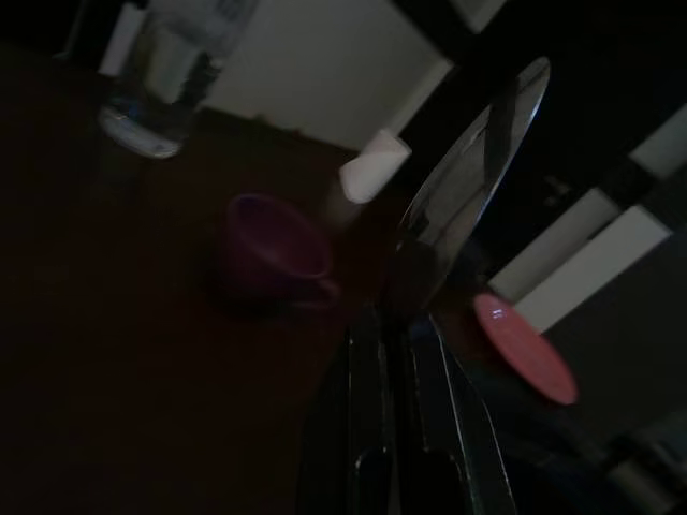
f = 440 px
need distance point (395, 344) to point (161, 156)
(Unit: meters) 0.405 meters
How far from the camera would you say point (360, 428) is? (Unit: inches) 2.7 inches
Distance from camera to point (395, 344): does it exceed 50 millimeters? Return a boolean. true
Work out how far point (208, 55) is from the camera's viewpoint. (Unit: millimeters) 361 millimeters
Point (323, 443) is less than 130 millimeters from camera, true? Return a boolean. true
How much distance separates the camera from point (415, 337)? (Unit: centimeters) 8.2 centimeters
